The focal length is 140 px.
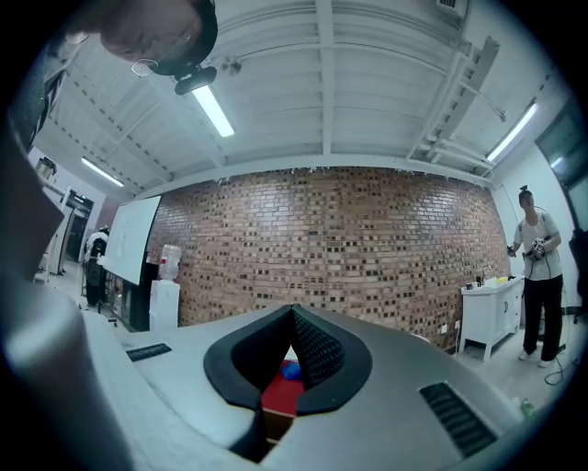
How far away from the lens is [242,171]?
2.123 meters

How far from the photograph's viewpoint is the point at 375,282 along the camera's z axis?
1342mm

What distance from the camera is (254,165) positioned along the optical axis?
6.991 ft

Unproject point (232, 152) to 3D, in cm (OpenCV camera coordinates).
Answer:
(-108.5, -149.2, 222.6)

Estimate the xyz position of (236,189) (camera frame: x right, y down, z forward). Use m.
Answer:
(-0.864, -0.694, 2.023)

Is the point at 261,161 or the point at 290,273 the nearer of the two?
the point at 290,273

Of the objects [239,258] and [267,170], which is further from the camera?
[267,170]

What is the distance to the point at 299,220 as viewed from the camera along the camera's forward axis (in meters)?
1.691

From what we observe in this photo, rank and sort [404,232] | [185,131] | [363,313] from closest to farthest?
[363,313] < [404,232] < [185,131]

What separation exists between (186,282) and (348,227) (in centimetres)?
232.6

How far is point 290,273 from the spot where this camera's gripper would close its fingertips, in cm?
145.2

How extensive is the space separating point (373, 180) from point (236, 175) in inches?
83.56

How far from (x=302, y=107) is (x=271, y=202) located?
138.8cm

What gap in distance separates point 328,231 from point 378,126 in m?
1.812

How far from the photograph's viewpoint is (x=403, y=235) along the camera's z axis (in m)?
1.442

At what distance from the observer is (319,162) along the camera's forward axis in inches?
77.05

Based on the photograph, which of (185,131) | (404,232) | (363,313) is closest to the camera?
(363,313)

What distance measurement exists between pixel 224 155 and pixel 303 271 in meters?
2.493

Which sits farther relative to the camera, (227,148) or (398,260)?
(227,148)

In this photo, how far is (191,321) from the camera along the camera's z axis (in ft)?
4.837

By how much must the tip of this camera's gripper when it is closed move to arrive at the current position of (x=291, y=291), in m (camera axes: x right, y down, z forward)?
(0.001, 0.571, 1.339)

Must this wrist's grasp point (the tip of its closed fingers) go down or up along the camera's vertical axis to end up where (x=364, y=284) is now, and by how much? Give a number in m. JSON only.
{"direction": "down", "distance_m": 0.497}

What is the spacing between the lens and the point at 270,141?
80.33 inches

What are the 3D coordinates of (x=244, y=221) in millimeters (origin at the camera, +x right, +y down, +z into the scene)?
(-636, -168, 1809)

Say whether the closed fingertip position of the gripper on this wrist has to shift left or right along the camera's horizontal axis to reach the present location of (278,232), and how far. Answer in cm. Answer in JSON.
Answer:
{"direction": "left", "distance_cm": 15.6}

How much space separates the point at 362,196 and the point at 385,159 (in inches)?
35.97

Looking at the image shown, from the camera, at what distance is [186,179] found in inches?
93.34
